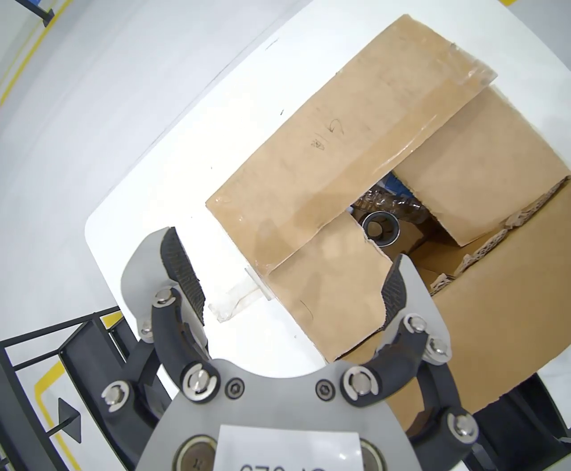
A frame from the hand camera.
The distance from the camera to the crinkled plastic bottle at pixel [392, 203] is 32.5 cm.
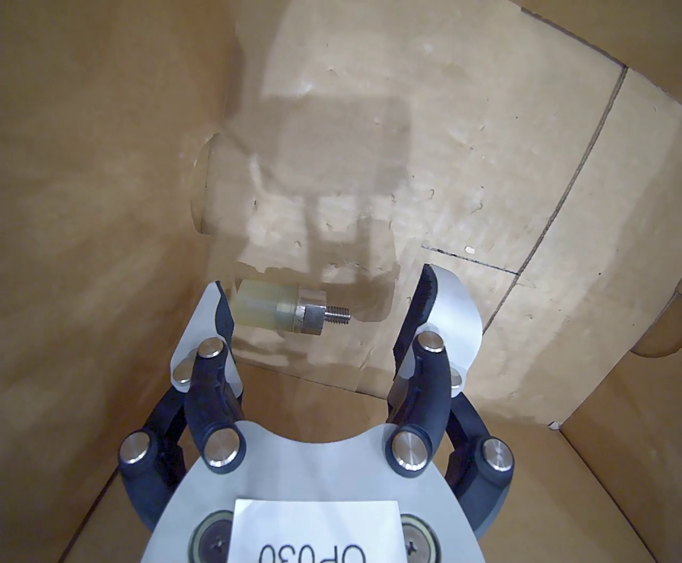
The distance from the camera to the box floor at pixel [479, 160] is 12.0 cm.
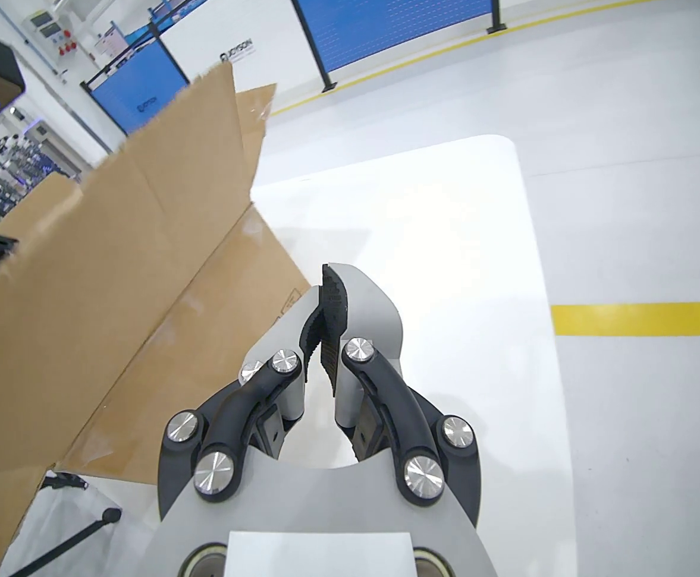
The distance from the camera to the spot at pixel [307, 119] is 247.8 cm.
